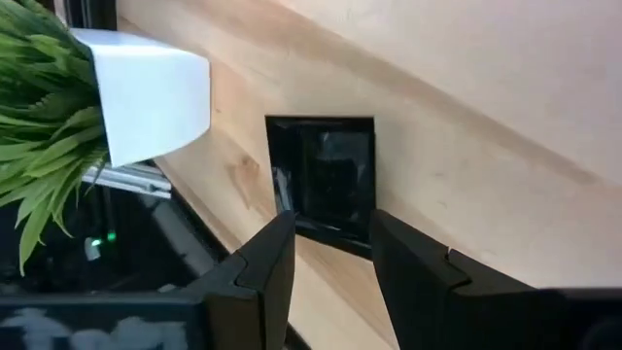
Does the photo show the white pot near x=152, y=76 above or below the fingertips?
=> above
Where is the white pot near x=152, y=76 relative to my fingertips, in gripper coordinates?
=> left 3.8in, up 1.8in, forward 3.4in
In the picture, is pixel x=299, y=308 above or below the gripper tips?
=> below
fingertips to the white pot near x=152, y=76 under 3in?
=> nope
